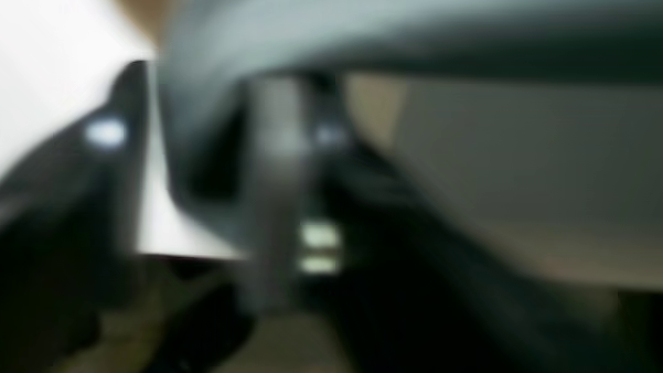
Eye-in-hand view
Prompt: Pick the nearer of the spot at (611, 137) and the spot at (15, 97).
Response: the spot at (611, 137)

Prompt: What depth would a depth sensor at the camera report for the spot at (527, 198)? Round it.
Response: 0.18 m

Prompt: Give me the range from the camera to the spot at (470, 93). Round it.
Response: 0.17 m

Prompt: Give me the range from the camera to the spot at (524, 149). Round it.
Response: 0.18 m

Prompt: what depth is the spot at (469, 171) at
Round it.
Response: 0.18 m

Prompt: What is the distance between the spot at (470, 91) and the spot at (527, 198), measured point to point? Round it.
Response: 0.03 m

